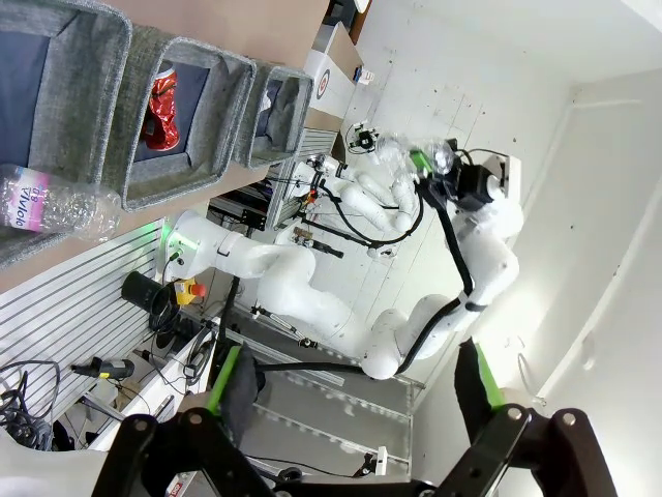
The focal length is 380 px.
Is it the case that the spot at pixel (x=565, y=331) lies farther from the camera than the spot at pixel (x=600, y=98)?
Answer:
no
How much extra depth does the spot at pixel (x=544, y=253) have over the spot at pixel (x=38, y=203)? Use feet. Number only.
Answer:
8.2
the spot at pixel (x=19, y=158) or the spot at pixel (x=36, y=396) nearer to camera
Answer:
spot at pixel (x=19, y=158)
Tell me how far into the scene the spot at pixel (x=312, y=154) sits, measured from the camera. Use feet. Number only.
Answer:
7.7
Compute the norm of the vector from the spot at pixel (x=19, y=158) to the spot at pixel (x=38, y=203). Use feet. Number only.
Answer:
0.3
